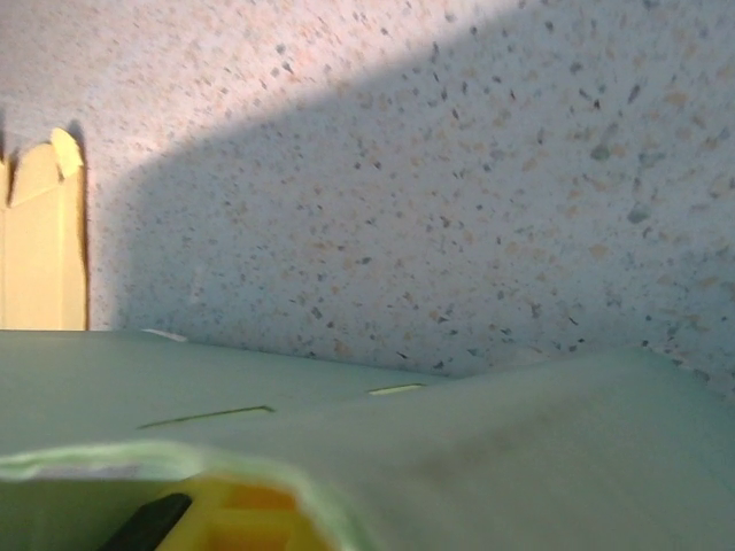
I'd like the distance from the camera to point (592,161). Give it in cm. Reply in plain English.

The image puts point (592,161) at a depth of 10.7 centimetres.

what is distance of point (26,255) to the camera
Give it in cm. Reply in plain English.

In this image, the depth of point (26,255) is roughly 34.7 centimetres.

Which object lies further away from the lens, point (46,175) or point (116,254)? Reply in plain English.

Measured from the camera, the farther of point (46,175) and point (116,254) is point (46,175).

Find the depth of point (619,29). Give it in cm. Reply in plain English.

From the viewpoint of this photo, point (619,29) is 10.4 centimetres away.

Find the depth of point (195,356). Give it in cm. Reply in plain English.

The camera is separated from point (195,356) by 17.3 centimetres.

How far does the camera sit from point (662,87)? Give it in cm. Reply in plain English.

In camera coordinates, point (662,87) has a depth of 9.9 centimetres.

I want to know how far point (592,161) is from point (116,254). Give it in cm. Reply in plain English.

The direct distance between point (592,161) and point (116,254) works out to 25.3 centimetres.

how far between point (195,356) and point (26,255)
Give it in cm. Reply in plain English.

The 3D distance between point (195,356) and point (26,255) comes to 26.9 centimetres.

